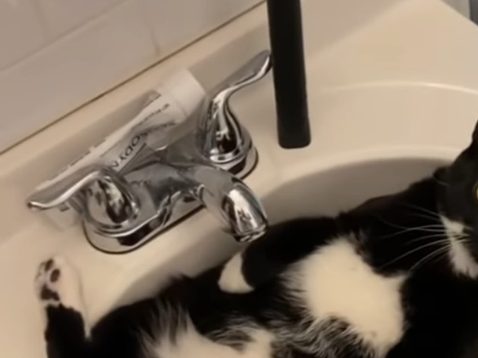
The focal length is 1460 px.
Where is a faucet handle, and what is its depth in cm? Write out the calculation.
Pixel: (224, 119)
Edge pixels: (213, 163), (258, 52)
Apparent size = √((258 - 213)² + (163 - 52)²) = 120 px
Actual size ≈ 8.7 cm
Depth = focal length · actual size / apparent size = 1460 · 8.7 / 120 = 105.8 cm
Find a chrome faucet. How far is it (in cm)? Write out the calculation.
Pixel: (171, 179)
Edge pixels: (31, 208), (252, 141)
Apparent size = √((252 - 31)² + (208 - 141)²) = 231 px
Actual size ≈ 16.3 cm
Depth = focal length · actual size / apparent size = 1460 · 16.3 / 231 = 103.0 cm
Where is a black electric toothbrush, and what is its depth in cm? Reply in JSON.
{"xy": [284, 12], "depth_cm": 97.6}
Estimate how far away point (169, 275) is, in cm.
108.1
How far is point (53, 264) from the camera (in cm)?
102.8
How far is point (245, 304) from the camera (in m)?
1.102
